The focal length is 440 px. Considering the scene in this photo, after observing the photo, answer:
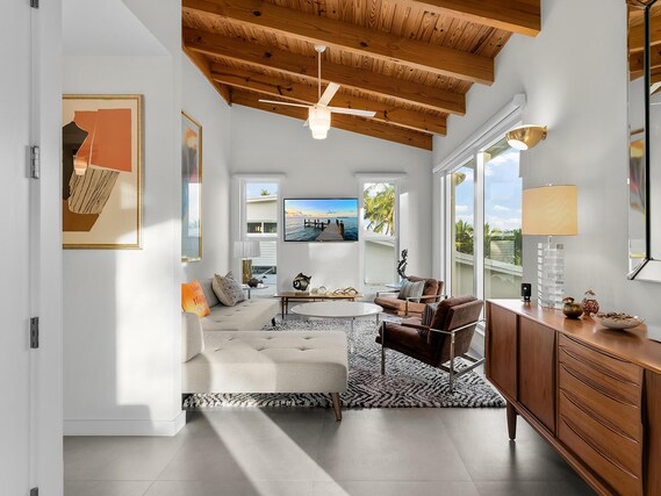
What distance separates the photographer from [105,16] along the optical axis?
241 cm

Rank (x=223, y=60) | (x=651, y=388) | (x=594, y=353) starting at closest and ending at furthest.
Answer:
(x=651, y=388)
(x=594, y=353)
(x=223, y=60)

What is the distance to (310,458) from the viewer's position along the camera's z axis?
254cm

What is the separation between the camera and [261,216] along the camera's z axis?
25.0ft

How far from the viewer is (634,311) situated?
2.13m

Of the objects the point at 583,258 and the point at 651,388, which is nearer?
the point at 651,388

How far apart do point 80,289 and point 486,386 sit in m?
3.13

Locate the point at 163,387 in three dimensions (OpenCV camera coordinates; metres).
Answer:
(-1.07, 0.89, 2.87)

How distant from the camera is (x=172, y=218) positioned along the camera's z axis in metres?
2.89

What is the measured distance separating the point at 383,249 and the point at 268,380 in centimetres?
487

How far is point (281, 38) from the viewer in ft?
16.2

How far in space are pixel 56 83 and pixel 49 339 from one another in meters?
0.90

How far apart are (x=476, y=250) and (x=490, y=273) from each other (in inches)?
12.0

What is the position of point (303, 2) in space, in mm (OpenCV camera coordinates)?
(-240, -2232, 4048)

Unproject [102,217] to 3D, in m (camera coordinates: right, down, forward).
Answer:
(-1.47, -0.20, 2.92)

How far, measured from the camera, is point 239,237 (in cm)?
752

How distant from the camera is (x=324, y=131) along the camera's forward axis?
4617mm

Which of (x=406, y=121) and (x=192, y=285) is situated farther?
(x=406, y=121)

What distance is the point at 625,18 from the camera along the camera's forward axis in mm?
2184

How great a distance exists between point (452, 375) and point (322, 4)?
3414 mm

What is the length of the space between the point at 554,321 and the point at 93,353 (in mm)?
2722

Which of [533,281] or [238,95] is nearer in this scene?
[533,281]

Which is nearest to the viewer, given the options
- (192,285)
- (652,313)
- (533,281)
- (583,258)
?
(652,313)
